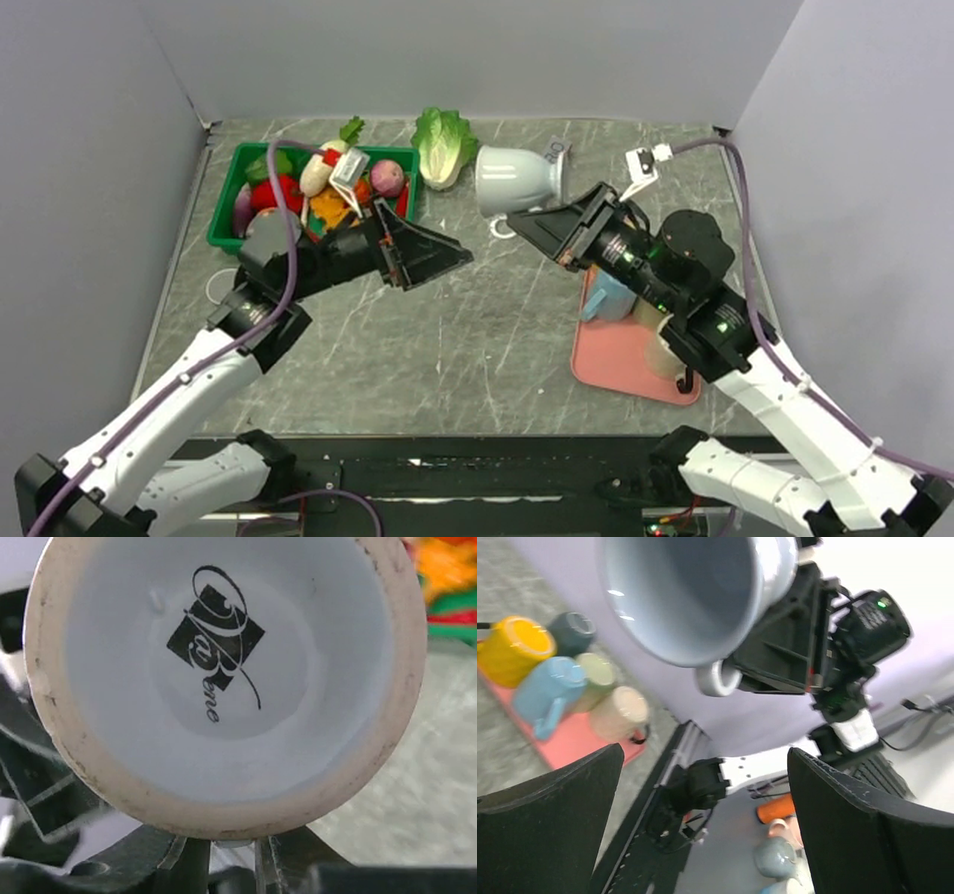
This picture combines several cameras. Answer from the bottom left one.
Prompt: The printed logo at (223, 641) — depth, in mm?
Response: It's about 94 millimetres away.

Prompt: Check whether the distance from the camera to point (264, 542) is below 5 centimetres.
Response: no

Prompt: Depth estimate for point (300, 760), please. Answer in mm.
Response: 90 millimetres.

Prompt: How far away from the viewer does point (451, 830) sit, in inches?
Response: It's 19.0 inches away.

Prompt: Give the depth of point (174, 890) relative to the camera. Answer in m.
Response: Close to 0.072 metres.

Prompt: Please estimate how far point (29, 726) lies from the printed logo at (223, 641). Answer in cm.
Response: They're about 19.5 centimetres apart.

